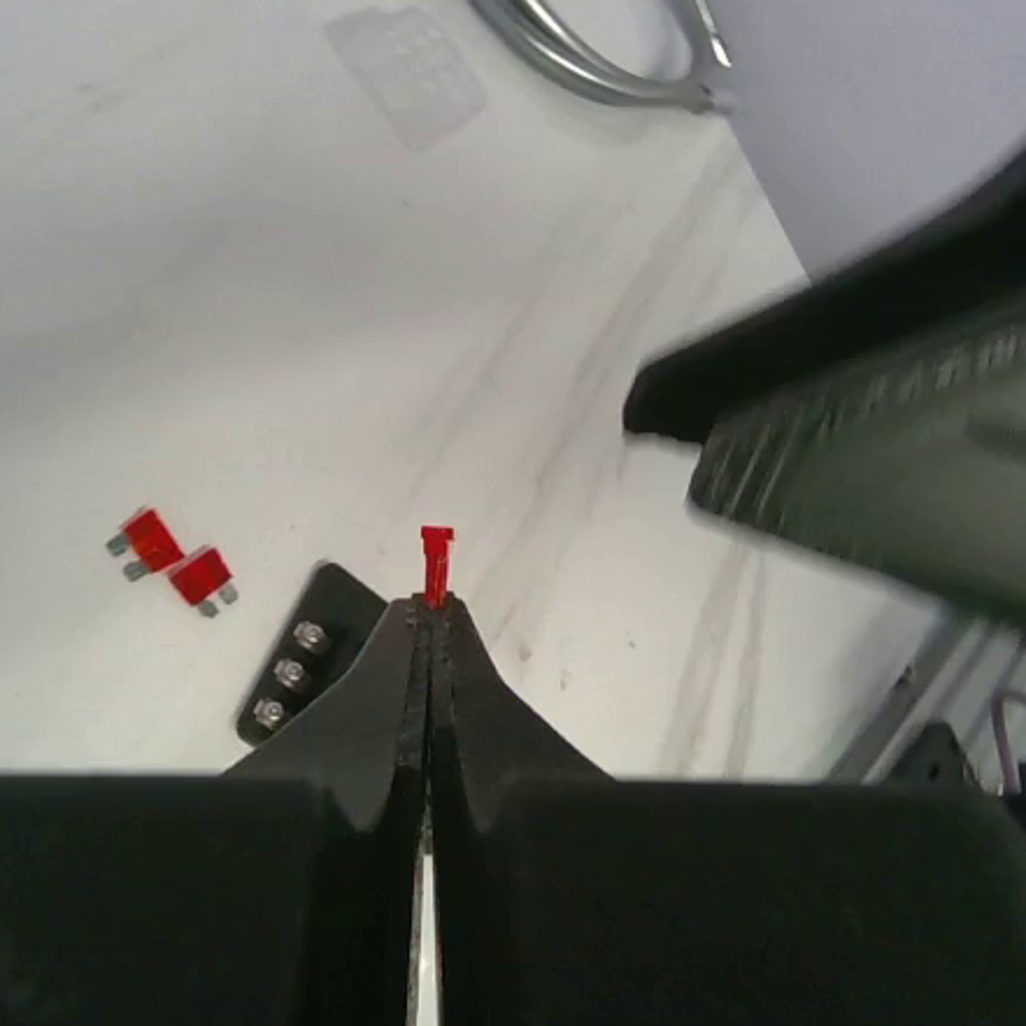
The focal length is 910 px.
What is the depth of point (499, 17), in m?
0.50
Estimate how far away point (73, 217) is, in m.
0.31
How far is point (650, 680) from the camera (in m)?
0.41
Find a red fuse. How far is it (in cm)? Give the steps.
Location: (201, 578)
Edge pixels: (187, 556), (220, 602)
Size in pixels = √((220 − 187)² + (602 − 556)²) = 57 px
True size ≈ 1.8 cm
Distance from the camera = focal length × true size / size in pixels = 910 × 1.8 / 57 = 28.7 cm
